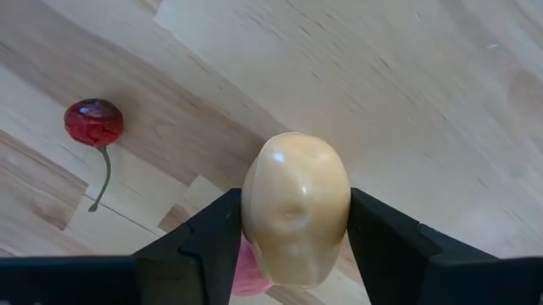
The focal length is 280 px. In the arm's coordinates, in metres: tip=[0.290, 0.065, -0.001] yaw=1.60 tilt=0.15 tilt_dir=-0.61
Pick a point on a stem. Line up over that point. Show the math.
Stem: at (108, 168)
Going straight down, the gripper lands at: (299, 203)
Offset right in the picture ≈ -0.093 m
Offset up in the picture ≈ 0.002 m
Picture right, in the arm's axes = (cos(yaw), sin(yaw)) = (cos(1.60), sin(1.60)) = (-0.029, 1.000)
Picture up, in the arm's axes = (-sin(yaw), cos(yaw)) = (-1.000, -0.029)
Move = offset right * picture right + offset up * picture up = -0.093 * (-0.029, 1.000) + 0.002 * (-1.000, -0.029) = (0.001, -0.093) m
New position = tip + move = (0.290, 0.065) + (0.001, -0.093) = (0.291, -0.028) m
Distance to move = sqrt(0.001^2 + (-0.093)^2) = 0.093 m
Lined up to begin with (within 0.02 m)? 0.093 >= 0.02, so no
